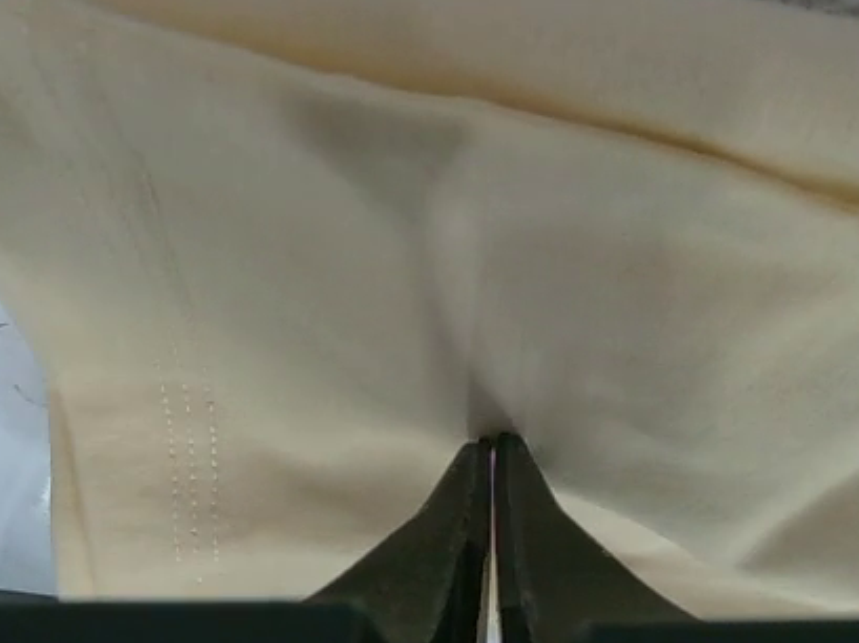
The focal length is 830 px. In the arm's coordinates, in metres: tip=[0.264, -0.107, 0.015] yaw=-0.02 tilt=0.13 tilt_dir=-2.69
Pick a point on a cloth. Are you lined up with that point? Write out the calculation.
Cloth: pixel (797, 282)
Where the gripper would land: (490, 456)
Offset right in the image: about 0.039 m
Offset up in the image: about 0.056 m
Image right, in the arm's axes = (cos(yaw), sin(yaw)) = (cos(-0.02), sin(-0.02)) = (1.000, -0.020)
Image up, in the arm's axes = (-sin(yaw), cos(yaw)) = (0.020, 1.000)
Move = offset right * image right + offset up * image up = 0.039 * (1.000, -0.020) + 0.056 * (0.020, 1.000) = (0.040, 0.055) m
Target = tip + move = (0.264, -0.107) + (0.040, 0.055) = (0.304, -0.052) m
Distance to move = sqrt(0.040^2 + 0.055^2) = 0.068 m
Lined up (within 0.02 m)? 0.068 >= 0.02, so no
